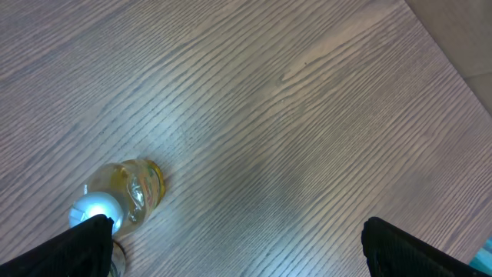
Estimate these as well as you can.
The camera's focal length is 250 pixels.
Lining my fingers up with the bottle seen at <124, 188> takes a sideways move of 9.1 cm left.
Only counting the approach direction, the bottle seen at <124, 188> is forward of the fingertip plane by 8.3 cm.
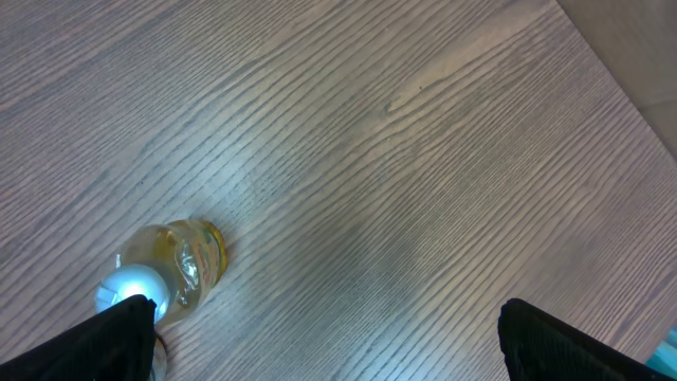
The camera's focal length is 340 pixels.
Lining my fingers up with the bottle seen at <175, 247> takes a sideways move of 10.2 cm left.
Only counting the approach direction, the bottle seen at <175, 247> is forward of the fingertip plane by 10.8 cm.
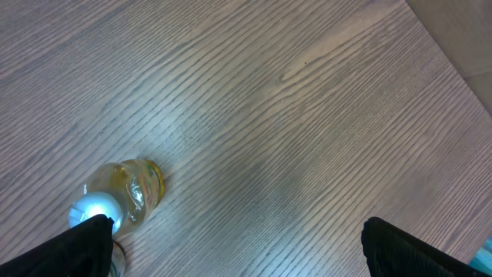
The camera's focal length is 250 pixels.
Lining my fingers up with the bottle seen at <124, 187> takes a sideways move of 9.1 cm left.
Only counting the approach direction, the bottle seen at <124, 187> is forward of the fingertip plane by 8.3 cm.
